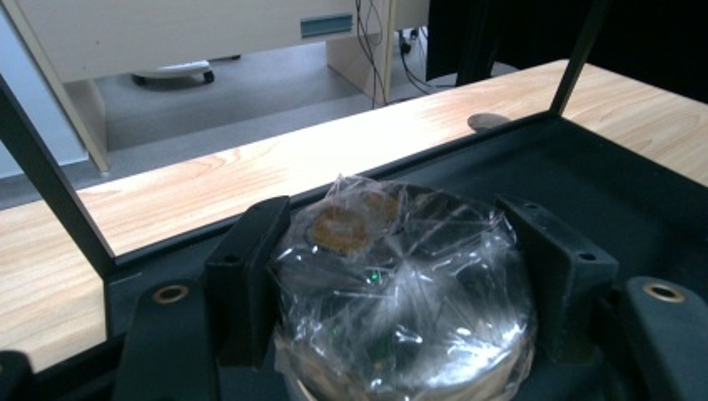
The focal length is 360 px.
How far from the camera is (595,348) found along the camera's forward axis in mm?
73

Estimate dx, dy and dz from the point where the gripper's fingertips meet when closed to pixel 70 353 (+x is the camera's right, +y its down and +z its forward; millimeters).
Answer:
(-171, 79, 92)

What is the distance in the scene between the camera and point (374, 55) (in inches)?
66.13

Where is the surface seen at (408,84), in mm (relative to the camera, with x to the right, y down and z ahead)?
(289, -621, 1924)

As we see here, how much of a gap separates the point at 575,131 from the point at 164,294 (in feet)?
1.310

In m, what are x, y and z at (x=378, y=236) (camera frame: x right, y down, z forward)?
(0.006, 0.008, 0.084)

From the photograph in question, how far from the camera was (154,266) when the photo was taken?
0.234 meters

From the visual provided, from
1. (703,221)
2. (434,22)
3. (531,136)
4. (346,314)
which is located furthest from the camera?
(434,22)

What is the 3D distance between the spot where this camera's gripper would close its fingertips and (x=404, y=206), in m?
0.022

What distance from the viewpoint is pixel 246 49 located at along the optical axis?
4.527ft

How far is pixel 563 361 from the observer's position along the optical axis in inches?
2.94

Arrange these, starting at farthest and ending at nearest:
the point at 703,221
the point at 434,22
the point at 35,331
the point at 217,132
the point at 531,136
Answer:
1. the point at 217,132
2. the point at 434,22
3. the point at 531,136
4. the point at 703,221
5. the point at 35,331

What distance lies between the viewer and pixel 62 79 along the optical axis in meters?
1.173

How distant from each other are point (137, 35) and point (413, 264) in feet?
4.742

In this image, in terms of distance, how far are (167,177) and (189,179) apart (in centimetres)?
2.1

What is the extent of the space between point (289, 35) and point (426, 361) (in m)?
1.539

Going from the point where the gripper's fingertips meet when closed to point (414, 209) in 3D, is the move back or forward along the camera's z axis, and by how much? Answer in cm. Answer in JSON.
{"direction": "back", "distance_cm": 2.2}

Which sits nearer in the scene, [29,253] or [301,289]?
[301,289]

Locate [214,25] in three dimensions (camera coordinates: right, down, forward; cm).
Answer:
(-49.3, -62.2, 127.9)

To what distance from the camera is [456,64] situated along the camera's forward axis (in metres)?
1.422

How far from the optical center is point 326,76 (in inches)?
82.63

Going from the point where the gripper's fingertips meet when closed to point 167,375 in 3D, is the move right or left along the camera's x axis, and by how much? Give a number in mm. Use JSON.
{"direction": "left", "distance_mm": 35}

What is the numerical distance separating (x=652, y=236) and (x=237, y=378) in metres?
0.289

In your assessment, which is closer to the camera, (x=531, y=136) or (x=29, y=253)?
(x=29, y=253)

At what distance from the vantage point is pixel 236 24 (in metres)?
1.308

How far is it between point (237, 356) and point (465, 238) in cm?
5.5

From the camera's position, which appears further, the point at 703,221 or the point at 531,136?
the point at 531,136
